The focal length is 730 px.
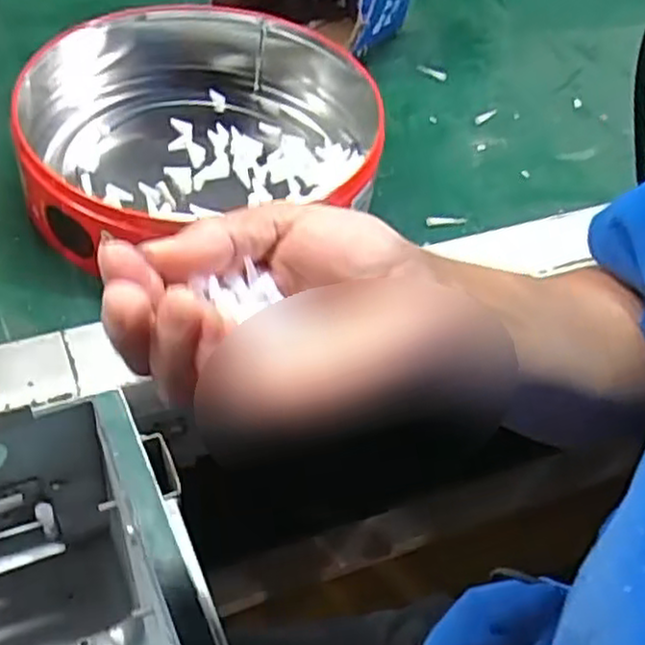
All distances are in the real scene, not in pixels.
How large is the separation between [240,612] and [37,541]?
71.7 cm

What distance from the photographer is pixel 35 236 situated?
45.9 cm

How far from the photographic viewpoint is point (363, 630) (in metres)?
0.488

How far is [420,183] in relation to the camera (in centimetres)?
54.7

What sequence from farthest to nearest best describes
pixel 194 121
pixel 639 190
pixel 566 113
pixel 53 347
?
1. pixel 566 113
2. pixel 194 121
3. pixel 53 347
4. pixel 639 190

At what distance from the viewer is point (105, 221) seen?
1.313 ft

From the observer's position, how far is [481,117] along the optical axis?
1.997ft

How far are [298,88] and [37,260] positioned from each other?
0.270m

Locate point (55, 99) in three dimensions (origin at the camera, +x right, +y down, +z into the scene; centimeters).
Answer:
(-20.3, -17.0, 53.0)

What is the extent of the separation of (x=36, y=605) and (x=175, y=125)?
367 mm

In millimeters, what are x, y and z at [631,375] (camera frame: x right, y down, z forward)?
(126, 22, 324)

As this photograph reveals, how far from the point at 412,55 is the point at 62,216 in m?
0.373

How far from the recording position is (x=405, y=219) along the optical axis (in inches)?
20.29

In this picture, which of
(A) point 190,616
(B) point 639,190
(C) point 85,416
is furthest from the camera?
(B) point 639,190

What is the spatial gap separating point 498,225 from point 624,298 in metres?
0.177

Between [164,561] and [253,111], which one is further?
[253,111]

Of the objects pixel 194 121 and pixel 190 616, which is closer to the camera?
pixel 190 616

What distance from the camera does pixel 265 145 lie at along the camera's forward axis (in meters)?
0.542

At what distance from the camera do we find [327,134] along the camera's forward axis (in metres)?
0.556

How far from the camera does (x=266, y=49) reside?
1.947 feet

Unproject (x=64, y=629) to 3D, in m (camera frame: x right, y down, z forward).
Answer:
(-0.106, 0.126, 0.284)

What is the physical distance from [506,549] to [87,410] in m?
0.849

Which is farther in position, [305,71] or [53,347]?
[305,71]
